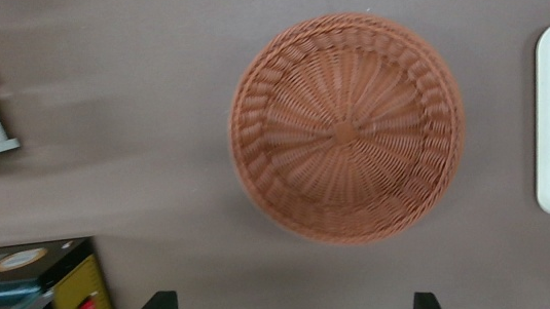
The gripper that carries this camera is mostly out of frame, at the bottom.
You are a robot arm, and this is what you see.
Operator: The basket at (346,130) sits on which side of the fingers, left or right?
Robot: Right.
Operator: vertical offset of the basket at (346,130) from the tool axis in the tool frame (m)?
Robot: Up: 0.042 meters.
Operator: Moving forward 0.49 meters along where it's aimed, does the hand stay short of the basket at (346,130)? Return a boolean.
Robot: False
